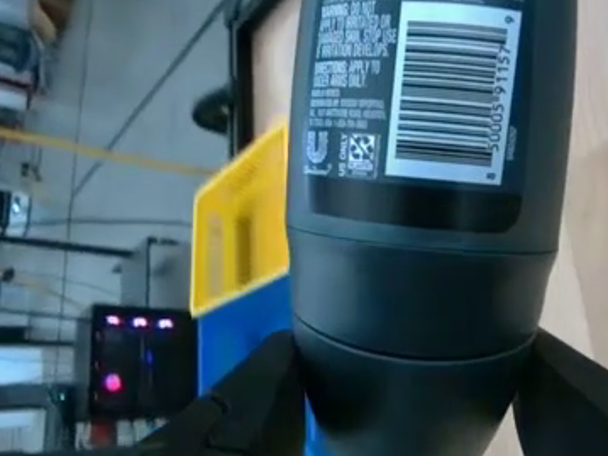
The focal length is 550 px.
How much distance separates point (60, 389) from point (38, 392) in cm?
12.9

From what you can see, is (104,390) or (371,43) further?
(104,390)

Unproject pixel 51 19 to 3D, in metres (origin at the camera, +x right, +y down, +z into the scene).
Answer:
(-2.356, -1.957, 5.482)

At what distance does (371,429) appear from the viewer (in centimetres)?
8.6

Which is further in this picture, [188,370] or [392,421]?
[188,370]

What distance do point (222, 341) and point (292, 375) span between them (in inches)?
14.73

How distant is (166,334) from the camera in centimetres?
252.1

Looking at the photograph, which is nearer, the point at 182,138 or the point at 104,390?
the point at 104,390

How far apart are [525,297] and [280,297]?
32.2cm

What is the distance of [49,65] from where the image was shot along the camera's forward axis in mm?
5862

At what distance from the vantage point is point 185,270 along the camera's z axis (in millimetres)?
2833

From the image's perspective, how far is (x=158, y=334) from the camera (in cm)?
250.6

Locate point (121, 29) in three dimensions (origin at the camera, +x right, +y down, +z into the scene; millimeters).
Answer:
(-1474, -1611, 4694)

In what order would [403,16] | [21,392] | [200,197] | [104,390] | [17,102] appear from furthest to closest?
[17,102], [21,392], [104,390], [200,197], [403,16]

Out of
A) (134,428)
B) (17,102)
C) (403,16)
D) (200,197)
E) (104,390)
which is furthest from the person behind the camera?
(17,102)

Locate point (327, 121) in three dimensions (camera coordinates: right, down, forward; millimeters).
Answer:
(4, -15, 79)

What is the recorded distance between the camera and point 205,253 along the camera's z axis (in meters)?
0.48

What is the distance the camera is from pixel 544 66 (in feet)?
0.24

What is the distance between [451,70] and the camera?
0.07m

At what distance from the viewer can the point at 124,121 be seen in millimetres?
4197

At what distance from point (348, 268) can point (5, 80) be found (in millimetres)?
6209

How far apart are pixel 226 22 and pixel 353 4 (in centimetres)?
57.0
